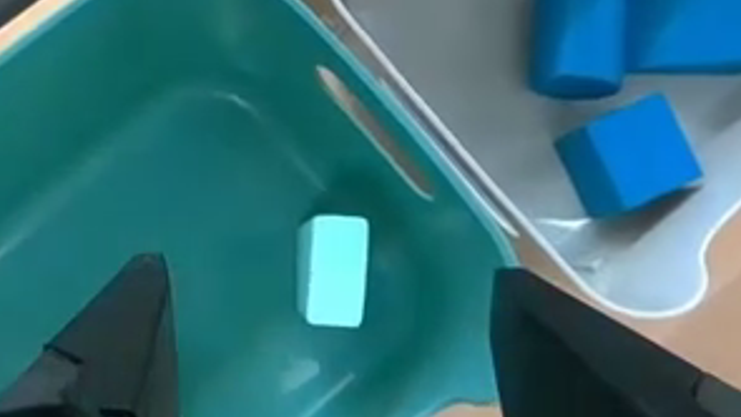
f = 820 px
Q: How wide must the gripper open to fit around the light teal block located at x=332, y=239 in cm? Return JSON.
A: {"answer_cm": 2}
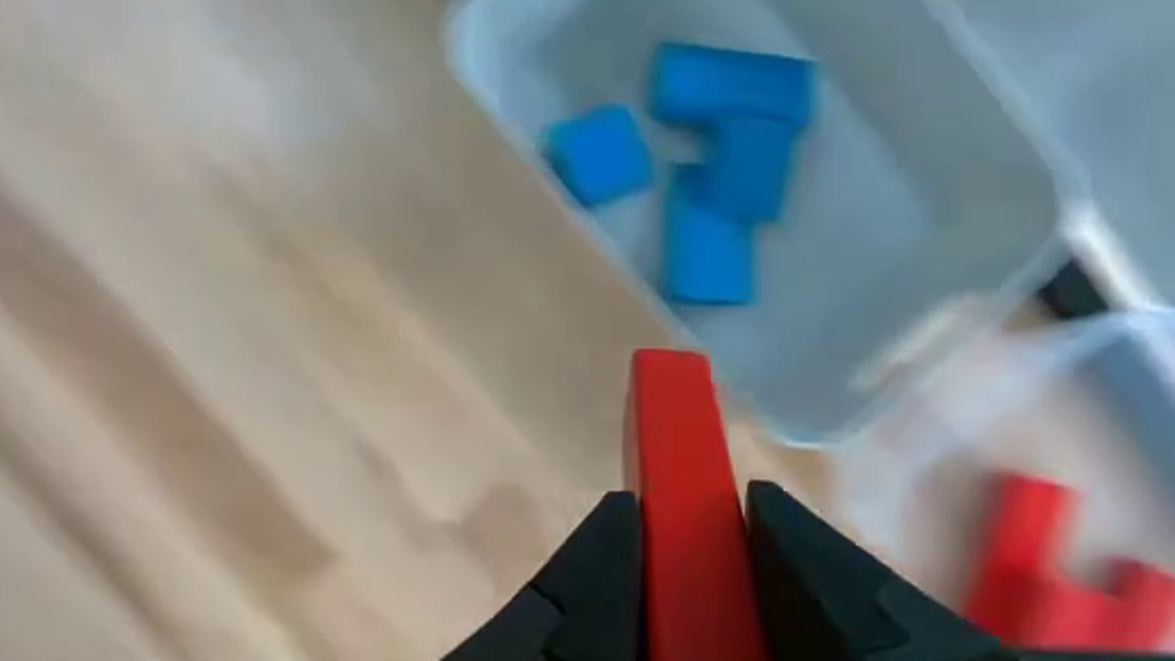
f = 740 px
Q: How wide must the gripper open to fit around the blue block located at x=598, y=157 in cm? Return JSON.
A: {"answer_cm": 4}
